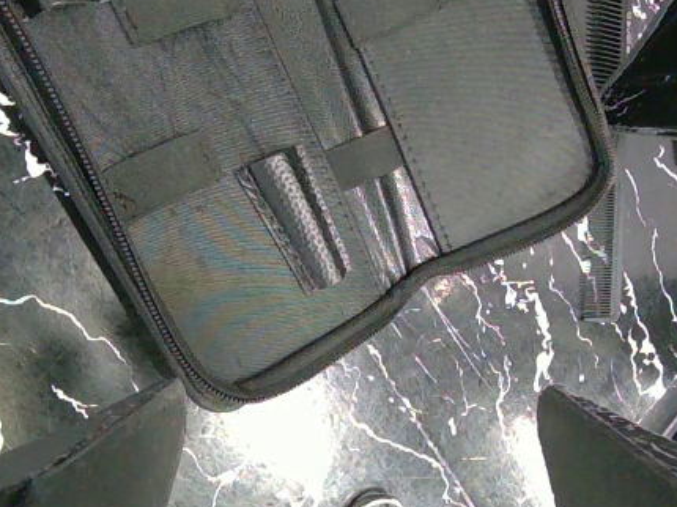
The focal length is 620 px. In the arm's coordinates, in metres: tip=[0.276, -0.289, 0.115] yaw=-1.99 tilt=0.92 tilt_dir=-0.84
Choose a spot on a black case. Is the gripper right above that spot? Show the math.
Black case: pixel (290, 129)
Going straight down, the gripper lands at: (249, 361)
Error right in the image ~ 0.017 m
Error up in the image ~ 0.087 m
Image right, in the arm's axes = (cos(yaw), sin(yaw)) = (cos(-1.99), sin(-1.99)) = (-0.407, -0.913)
Image up, in the arm's axes = (-sin(yaw), cos(yaw)) = (0.913, -0.407)
Move = error right * image right + error up * image up = 0.017 * (-0.407, -0.913) + 0.087 * (0.913, -0.407) = (0.073, -0.051) m
Target = tip + move = (0.276, -0.289) + (0.073, -0.051) = (0.349, -0.340) m
Length of the move = sqrt(0.073**2 + (-0.051)**2) = 0.089 m
Lined up (within 0.02 m)? 0.089 >= 0.02, so no
